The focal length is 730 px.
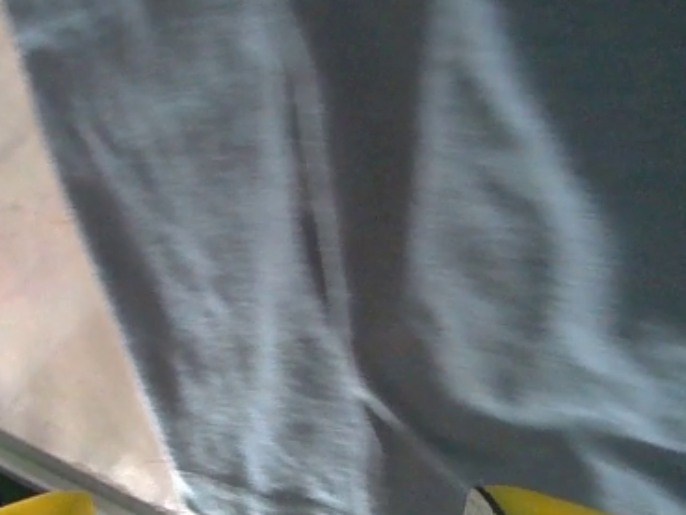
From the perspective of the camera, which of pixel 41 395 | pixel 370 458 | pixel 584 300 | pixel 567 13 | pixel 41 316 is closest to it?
pixel 567 13

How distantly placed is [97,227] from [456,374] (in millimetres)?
139

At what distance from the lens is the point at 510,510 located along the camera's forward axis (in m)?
0.083

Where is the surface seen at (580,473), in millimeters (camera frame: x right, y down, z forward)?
(61, 55, 194)

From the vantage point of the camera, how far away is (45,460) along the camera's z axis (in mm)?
384

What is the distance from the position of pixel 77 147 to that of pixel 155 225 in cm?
4.0

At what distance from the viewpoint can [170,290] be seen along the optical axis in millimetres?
253

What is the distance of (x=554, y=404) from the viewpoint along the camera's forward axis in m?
0.189

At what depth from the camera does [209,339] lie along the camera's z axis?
0.834 ft

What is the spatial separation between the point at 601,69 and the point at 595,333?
2.40 inches

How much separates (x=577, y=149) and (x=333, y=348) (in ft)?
0.319

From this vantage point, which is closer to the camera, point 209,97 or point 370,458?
point 209,97

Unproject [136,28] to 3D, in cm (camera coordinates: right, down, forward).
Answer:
(-5.9, -6.6, 20.4)

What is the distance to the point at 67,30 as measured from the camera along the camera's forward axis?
8.63 inches

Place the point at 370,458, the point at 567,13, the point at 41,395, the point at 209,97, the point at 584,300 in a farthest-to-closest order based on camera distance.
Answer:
1. the point at 41,395
2. the point at 370,458
3. the point at 209,97
4. the point at 584,300
5. the point at 567,13

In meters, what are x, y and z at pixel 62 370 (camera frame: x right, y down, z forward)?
(-0.129, 0.052, 0.325)

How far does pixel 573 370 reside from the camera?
18.2 cm

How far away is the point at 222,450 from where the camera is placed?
0.283 meters

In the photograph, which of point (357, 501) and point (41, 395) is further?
point (41, 395)

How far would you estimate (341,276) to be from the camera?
20.7 cm

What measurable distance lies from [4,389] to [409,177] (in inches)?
11.34

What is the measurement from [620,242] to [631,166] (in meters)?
0.017
